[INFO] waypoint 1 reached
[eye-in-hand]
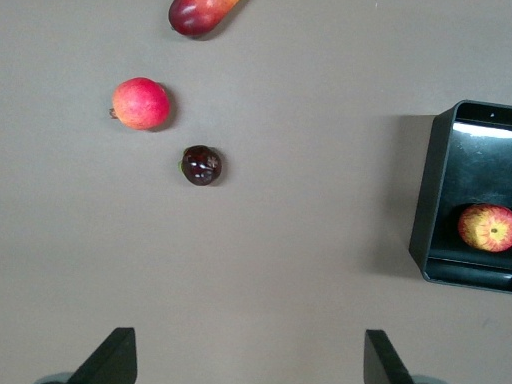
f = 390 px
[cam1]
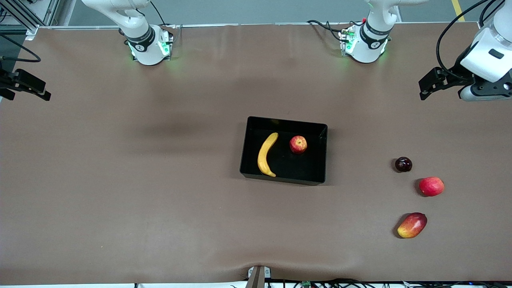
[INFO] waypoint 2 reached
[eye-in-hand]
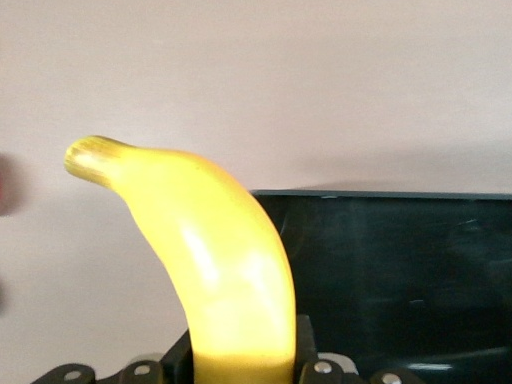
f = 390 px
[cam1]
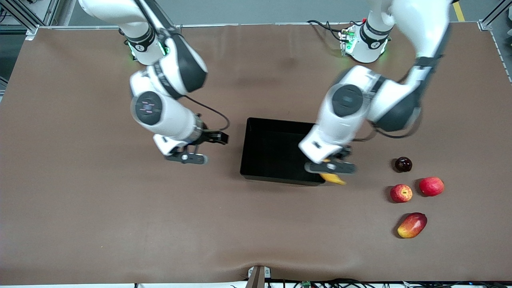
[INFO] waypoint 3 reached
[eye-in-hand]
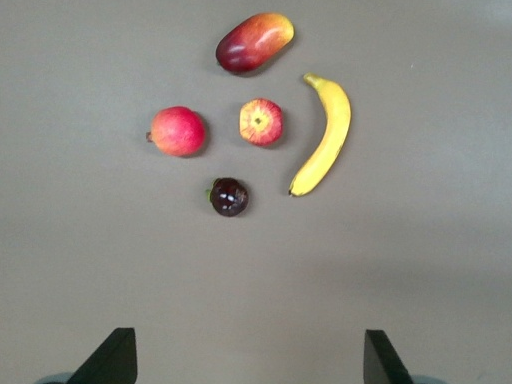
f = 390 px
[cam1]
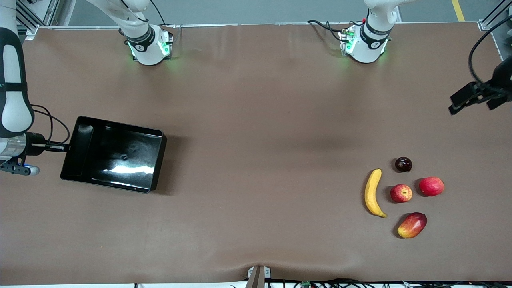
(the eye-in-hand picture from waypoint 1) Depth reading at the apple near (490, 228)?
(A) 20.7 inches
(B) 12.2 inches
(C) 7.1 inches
(A)
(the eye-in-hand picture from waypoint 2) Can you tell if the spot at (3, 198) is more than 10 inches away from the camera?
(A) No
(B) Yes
(B)
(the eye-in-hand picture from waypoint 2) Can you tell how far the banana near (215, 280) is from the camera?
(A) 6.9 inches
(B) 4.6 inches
(B)
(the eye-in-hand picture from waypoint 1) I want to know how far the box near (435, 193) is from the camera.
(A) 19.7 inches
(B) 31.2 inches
(A)
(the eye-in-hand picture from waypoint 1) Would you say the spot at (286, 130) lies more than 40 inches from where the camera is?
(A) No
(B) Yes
(A)
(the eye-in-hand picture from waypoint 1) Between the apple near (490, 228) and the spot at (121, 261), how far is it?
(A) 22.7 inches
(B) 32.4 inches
(A)
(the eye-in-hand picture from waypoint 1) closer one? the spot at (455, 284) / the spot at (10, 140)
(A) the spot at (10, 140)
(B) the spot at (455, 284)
(B)
